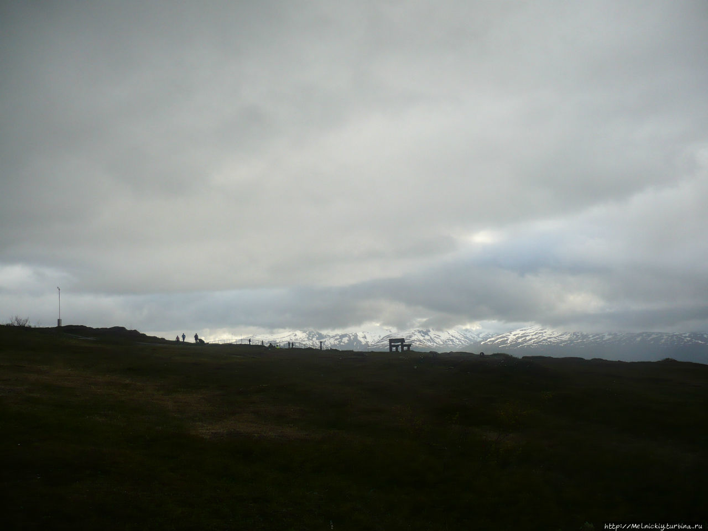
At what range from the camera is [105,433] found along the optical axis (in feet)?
102

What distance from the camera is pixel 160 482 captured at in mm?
25719

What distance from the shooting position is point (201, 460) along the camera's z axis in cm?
2931

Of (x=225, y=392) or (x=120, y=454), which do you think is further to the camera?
(x=225, y=392)

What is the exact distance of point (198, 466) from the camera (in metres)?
28.5

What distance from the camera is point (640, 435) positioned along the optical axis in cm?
3350

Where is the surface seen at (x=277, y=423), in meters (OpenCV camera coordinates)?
(-6.24, 12.99, 37.53)

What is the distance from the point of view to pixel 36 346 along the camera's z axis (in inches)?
2190

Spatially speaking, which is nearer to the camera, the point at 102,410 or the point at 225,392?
the point at 102,410

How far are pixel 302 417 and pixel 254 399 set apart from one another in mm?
7285

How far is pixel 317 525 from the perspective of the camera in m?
23.7

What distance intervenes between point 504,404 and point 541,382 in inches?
312

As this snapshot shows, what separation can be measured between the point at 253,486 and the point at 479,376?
1195 inches

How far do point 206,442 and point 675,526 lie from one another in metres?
28.3

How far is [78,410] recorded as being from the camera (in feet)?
114

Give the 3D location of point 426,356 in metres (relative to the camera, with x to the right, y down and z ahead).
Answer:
(9.63, 12.14, 61.06)

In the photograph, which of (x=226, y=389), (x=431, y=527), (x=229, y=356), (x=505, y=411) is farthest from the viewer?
(x=229, y=356)

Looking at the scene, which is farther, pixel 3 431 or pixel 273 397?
pixel 273 397

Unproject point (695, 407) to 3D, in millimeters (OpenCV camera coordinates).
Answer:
(27564, 11494, 36938)

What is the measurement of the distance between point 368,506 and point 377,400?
58.5 ft

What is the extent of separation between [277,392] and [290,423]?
31.4ft

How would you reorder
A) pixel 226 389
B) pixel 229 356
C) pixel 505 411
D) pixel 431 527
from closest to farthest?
1. pixel 431 527
2. pixel 505 411
3. pixel 226 389
4. pixel 229 356

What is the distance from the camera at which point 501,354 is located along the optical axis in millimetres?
65688
